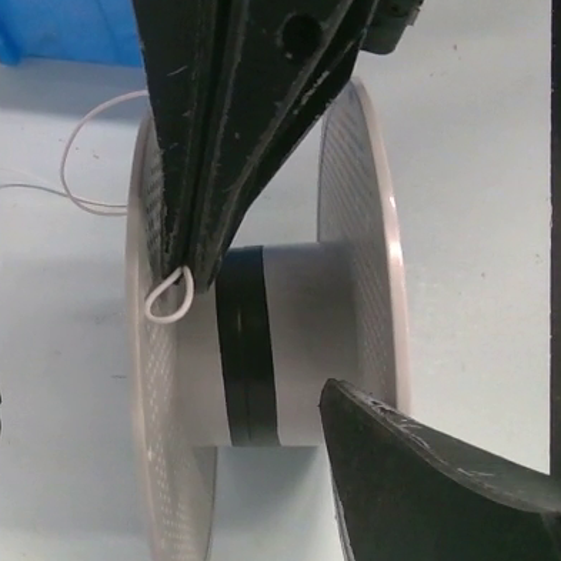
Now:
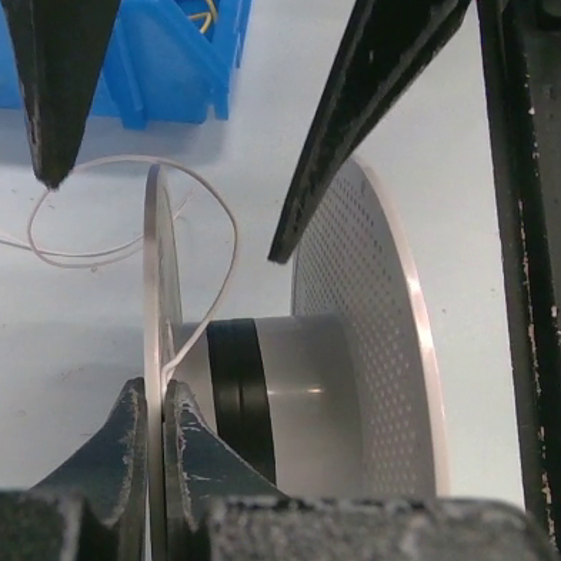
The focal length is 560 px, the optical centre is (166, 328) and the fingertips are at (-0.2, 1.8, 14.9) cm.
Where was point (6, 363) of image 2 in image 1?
[44, 304]
